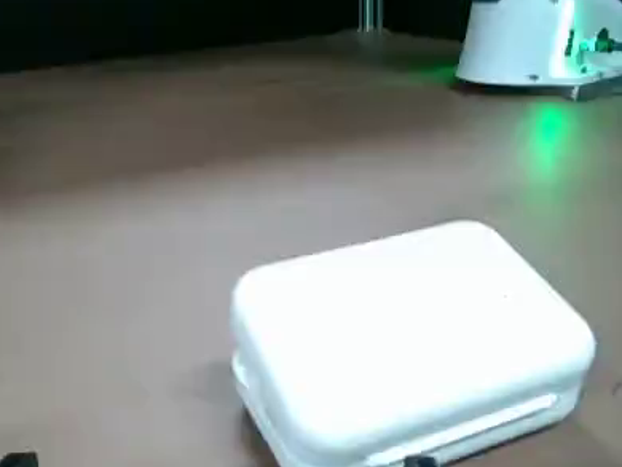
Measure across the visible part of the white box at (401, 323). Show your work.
Real size ≈ 7.7 cm
Opposite edges: (373, 242), (449, 459)
Size in pixels = √((449 − 373)² + (459 − 242)²) = 230 px
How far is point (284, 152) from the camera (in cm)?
53.9
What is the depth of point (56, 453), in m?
0.22
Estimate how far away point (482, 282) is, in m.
0.21
